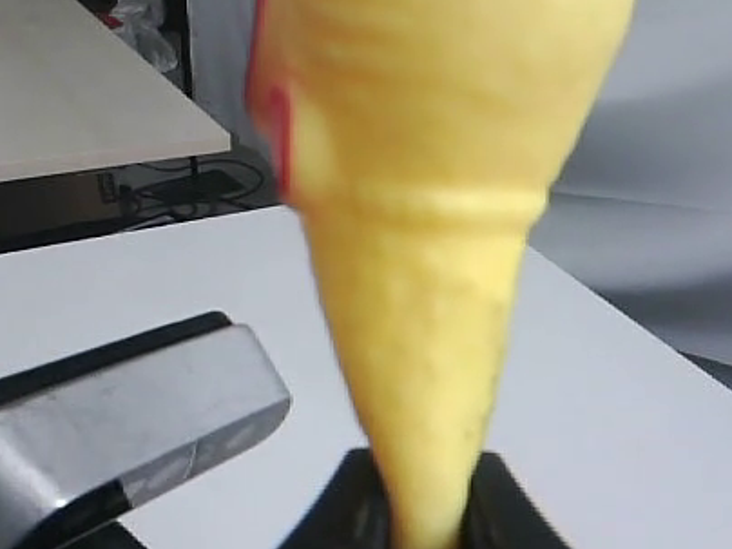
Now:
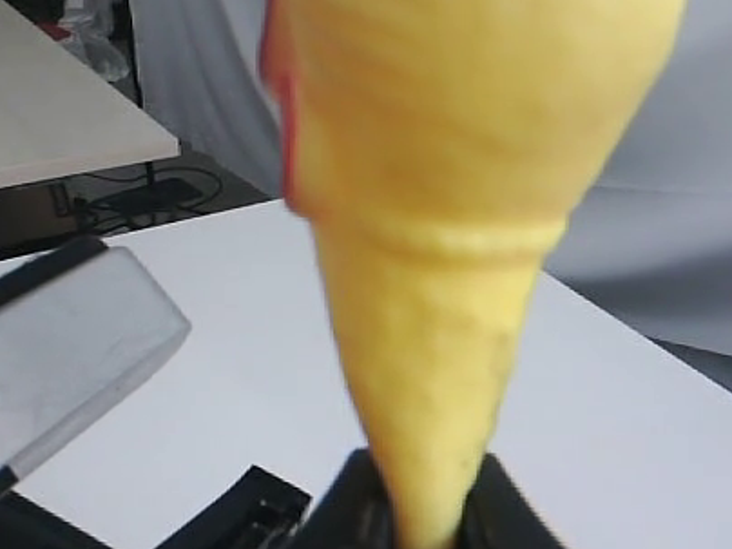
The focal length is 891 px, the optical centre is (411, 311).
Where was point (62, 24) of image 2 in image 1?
[114, 14]
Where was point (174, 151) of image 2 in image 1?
[226, 145]
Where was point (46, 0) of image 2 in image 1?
out of view
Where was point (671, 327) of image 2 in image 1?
[699, 341]
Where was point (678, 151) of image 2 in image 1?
[713, 170]
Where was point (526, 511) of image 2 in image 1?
on the gripper
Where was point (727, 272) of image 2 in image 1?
out of view
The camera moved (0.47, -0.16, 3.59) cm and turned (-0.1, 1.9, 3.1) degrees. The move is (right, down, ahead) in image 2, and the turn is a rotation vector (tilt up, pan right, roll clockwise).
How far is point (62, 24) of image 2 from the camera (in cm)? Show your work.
Match in image 1: (114, 14)
Lens distortion: small
Corrected for the turn = (114, 14) rotated by (0.1, -1.9, -3.1) degrees = (65, 26)
Disparity in x = 65 - 62 = 3 px, too small to triangulate
Depth by eye ≈ 487.1 cm
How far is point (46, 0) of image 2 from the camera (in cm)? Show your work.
Match in image 1: out of view, so can't triangulate
Depth by eye ≈ 528.2 cm
